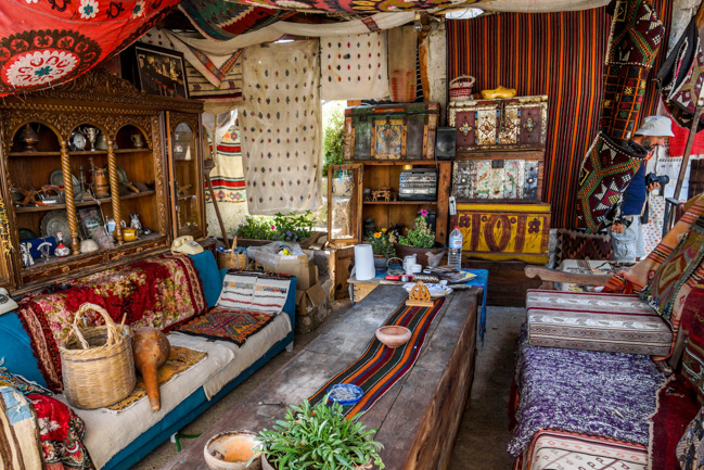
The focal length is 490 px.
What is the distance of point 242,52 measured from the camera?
5162mm

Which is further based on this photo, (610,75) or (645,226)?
(645,226)

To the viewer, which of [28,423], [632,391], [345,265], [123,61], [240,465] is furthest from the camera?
[345,265]

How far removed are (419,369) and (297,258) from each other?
2431mm

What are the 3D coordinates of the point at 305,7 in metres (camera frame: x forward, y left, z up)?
(2.42, 0.24, 1.09)

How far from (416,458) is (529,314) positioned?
1583 millimetres

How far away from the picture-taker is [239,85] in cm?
516

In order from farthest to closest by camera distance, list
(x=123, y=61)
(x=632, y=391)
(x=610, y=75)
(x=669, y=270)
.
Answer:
1. (x=610, y=75)
2. (x=123, y=61)
3. (x=669, y=270)
4. (x=632, y=391)

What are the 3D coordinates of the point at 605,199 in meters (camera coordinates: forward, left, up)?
(4.94, -2.29, 0.30)

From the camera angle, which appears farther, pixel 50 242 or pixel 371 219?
pixel 371 219

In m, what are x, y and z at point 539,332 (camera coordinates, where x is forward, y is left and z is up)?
(2.85, -1.02, -0.55)

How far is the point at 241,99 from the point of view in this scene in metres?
5.15

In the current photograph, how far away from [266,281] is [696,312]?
110 inches

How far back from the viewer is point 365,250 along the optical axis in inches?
160

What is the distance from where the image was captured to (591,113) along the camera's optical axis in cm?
535

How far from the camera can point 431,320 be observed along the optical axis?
118 inches

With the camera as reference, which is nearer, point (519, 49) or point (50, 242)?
point (50, 242)

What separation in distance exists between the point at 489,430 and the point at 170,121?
338 centimetres

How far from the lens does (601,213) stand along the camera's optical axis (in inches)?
198

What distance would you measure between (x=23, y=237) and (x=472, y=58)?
180 inches

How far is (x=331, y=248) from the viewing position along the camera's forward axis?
5.55 metres

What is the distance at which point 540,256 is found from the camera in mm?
5327

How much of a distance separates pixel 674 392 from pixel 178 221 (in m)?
3.59
